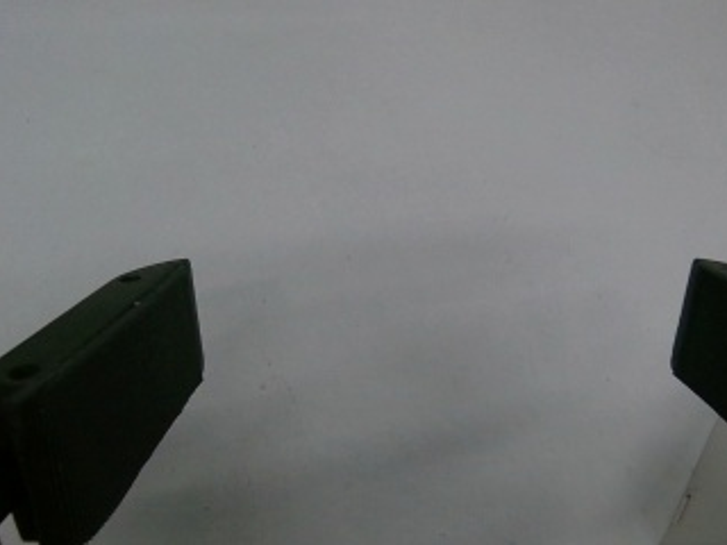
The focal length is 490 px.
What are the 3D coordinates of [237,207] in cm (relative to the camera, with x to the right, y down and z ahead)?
(-3.7, -1.9, 14.8)

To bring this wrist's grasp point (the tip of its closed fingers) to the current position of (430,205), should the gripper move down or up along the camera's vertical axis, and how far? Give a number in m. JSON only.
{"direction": "up", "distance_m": 0.028}

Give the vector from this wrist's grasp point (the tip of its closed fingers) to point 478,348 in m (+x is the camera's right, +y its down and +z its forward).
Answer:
(0.012, 0.014, 0.020)

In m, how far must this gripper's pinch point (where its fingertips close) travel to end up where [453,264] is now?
0.035

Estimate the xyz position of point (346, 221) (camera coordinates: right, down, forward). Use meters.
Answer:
(-0.005, -0.015, 0.149)

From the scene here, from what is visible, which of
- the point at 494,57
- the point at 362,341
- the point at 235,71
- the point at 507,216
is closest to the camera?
the point at 362,341

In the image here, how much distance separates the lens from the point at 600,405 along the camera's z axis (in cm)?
12.6

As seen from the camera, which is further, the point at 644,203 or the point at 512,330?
the point at 644,203

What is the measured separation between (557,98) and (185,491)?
0.184m

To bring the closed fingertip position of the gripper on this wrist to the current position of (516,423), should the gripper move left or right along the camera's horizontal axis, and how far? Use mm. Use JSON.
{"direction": "right", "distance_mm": 19}

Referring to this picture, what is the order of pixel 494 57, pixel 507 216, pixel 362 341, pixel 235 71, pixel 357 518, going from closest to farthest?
pixel 357 518 < pixel 362 341 < pixel 507 216 < pixel 235 71 < pixel 494 57

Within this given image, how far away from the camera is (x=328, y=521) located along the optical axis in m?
0.107

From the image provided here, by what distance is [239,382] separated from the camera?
0.398ft

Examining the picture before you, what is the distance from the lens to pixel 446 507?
0.110 metres

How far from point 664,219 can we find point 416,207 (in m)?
0.089

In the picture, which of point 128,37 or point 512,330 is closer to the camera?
point 512,330

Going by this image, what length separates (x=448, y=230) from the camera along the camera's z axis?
151mm

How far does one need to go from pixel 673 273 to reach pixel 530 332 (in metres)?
0.059

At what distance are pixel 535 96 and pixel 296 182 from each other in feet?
0.342

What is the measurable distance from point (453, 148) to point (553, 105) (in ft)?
0.174

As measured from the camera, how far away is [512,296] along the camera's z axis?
14.1 centimetres

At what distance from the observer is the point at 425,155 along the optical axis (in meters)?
0.166

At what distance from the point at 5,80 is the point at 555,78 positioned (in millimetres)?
197

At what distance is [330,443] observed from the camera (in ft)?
0.379

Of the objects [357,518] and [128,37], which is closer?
[357,518]

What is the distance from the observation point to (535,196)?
0.162 m

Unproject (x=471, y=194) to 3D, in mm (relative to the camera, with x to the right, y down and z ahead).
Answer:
(36, -26, 159)
